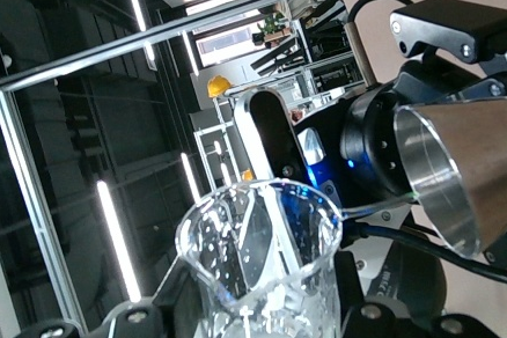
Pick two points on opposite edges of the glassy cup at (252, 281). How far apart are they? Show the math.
Real size ≈ 4.2 cm
Edge pixels: (198, 281), (336, 281)
Size in pixels = 336 - 198 = 138 px
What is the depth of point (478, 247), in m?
0.120
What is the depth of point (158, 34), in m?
1.404
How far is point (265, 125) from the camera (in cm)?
25.1
